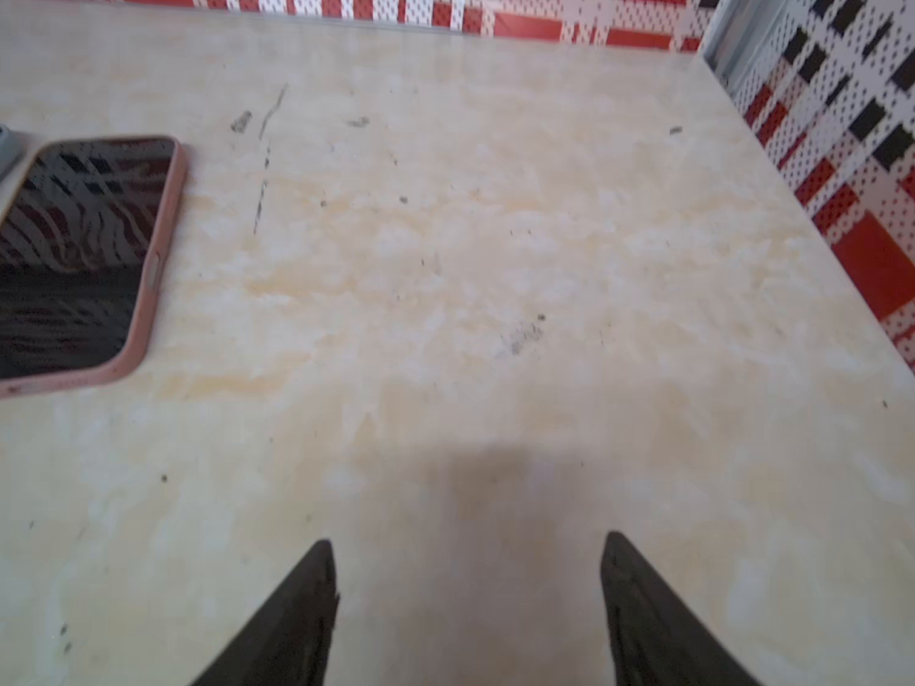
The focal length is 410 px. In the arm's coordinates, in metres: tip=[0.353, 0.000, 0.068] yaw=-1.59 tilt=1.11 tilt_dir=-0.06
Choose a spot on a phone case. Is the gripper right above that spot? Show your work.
Phone case: at (91, 377)
Where the gripper would land: (446, 594)
Offset right in the image ≈ -0.149 m
Offset up in the image ≈ 0.072 m
Image right, in the arm's axes = (cos(yaw), sin(yaw)) = (cos(-1.59), sin(-1.59)) = (-0.019, -1.000)
Image up, in the arm's axes = (-sin(yaw), cos(yaw)) = (1.000, -0.019)
Move = offset right · image right + offset up · image up = -0.149 · (-0.019, -1.000) + 0.072 · (1.000, -0.019) = (0.075, 0.148) m
New position = tip + move = (0.353, 0.000) + (0.075, 0.148) = (0.428, 0.148) m
Length of the move = √(0.075² + 0.148²) = 0.166 m
Lined up (within 0.02 m)? 0.166 ≥ 0.02, so no
